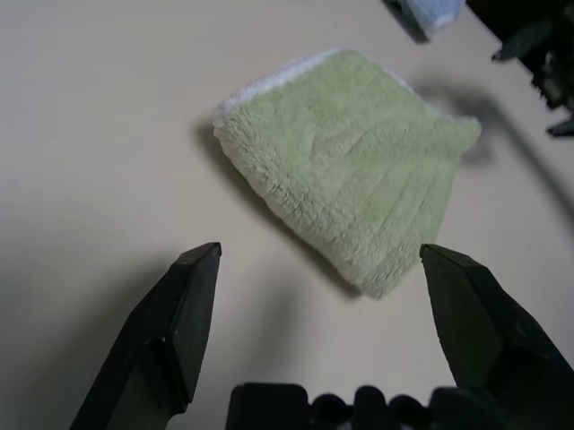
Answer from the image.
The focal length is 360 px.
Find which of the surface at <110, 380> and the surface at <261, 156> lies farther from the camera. The surface at <261, 156>.
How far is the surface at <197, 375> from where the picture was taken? 9.4 cm.
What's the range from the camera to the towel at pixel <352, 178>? 19.8 cm.
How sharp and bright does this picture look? Slightly soft and rather dim, with blurry shadows
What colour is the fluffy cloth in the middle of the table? It is pale green with a whitish edge.
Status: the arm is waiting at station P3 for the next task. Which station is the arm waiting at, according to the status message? Station P3
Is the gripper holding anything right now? No, its black fingers are open and nothing is between their tips.
